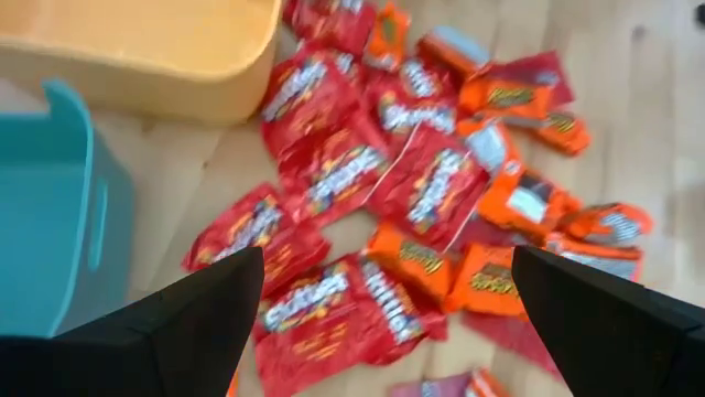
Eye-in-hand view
Suppose the teal bin at <67, 192> gets flicked horizontally so it crosses the whole picture before leaving. Does it go left or right?
Answer: right
If I tell the robot to shift its gripper rightward in the camera frame, will that help it reach the red candy packet at <432, 183>?
Answer: yes
Gripper's trailing side when heading for the red candy packet at <432, 183>, camera view: right or left?
Answer: left
